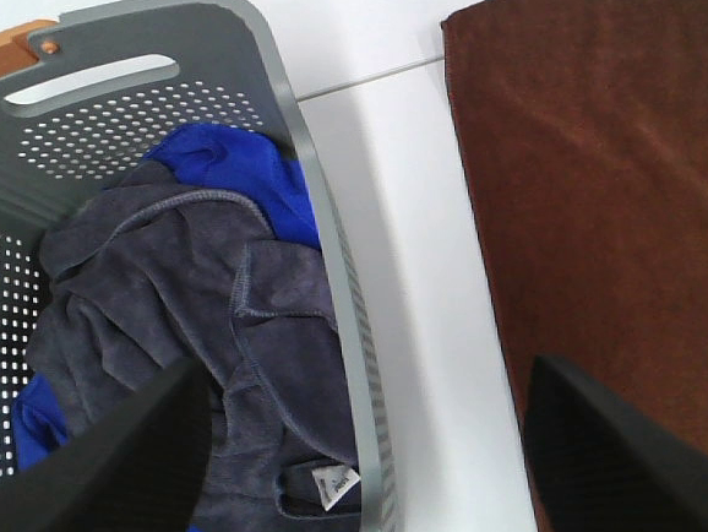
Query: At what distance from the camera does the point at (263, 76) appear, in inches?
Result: approximately 14.7 inches
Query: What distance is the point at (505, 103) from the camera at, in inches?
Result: approximately 19.4 inches
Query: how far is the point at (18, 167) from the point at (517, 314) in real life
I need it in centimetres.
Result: approximately 37.9 centimetres
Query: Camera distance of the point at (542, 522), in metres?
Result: approximately 0.425 metres
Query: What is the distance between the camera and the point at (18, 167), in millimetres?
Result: approximately 440 millimetres
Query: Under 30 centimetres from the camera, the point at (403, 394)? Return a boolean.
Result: false
